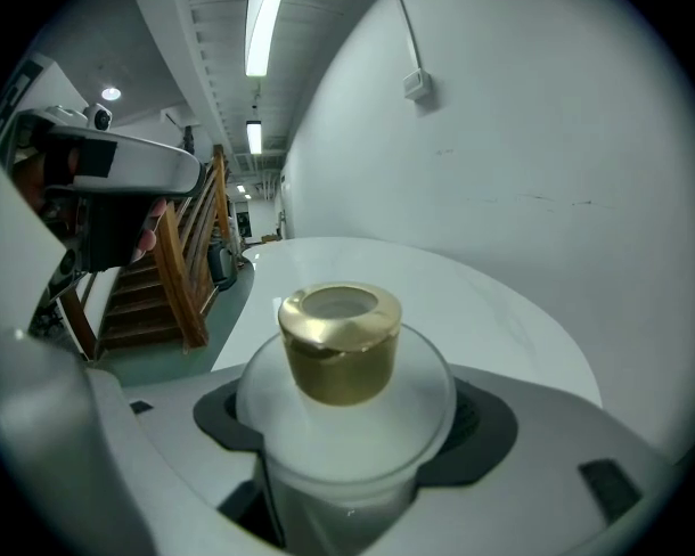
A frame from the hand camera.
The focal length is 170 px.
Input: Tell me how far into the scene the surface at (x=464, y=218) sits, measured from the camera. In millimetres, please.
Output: 411 millimetres
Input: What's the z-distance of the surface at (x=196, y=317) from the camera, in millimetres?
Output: 1112 millimetres
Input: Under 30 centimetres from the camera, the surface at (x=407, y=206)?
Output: no
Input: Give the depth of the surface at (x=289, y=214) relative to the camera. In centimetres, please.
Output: 317.8 centimetres
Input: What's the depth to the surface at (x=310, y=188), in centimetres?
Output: 171.9 centimetres
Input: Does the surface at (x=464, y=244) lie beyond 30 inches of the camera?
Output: no
